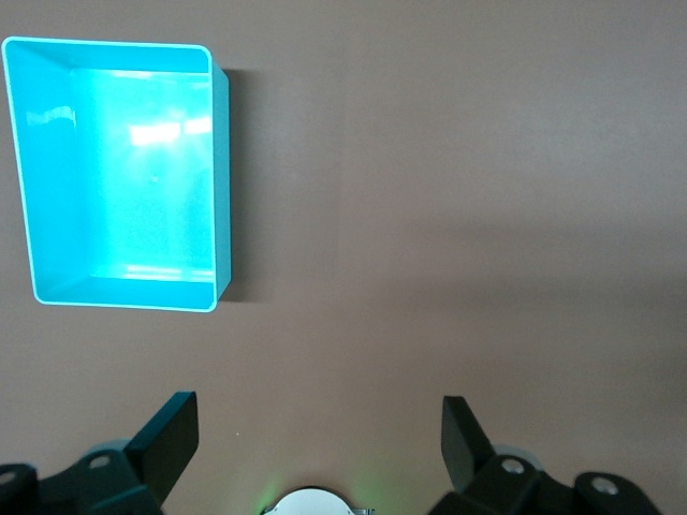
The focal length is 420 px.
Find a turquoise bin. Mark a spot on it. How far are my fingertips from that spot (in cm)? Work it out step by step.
Where the fingertips would meet: at (320, 419), depth: about 16.4 cm
Turquoise bin: at (120, 123), depth: about 58.1 cm
Ahead = object depth - fingertip depth = 58.1 - 16.4 = 41.7 cm
Right of the fingertips: about -30.8 cm
Down from the fingertips: about -25.7 cm
Distance = sqrt(ahead^2 + right^2 + down^2) = sqrt(41.7^2 + (-30.8)^2 + (-25.7)^2) = 57.9 cm
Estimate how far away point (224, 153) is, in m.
0.547
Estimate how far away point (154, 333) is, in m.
0.652
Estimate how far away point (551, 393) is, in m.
0.667
